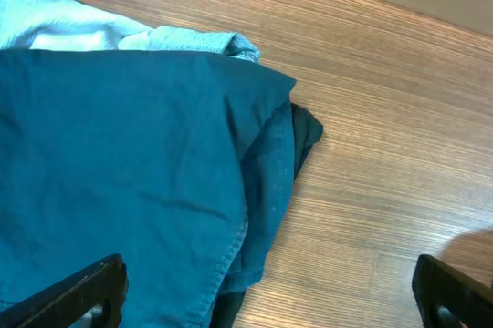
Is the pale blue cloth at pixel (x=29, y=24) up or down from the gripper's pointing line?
up
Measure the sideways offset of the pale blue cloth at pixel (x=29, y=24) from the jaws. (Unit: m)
left: 0.197 m
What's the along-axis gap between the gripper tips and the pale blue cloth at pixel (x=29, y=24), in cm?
19.2 cm
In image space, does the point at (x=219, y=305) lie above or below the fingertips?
below
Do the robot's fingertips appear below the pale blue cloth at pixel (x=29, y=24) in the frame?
yes
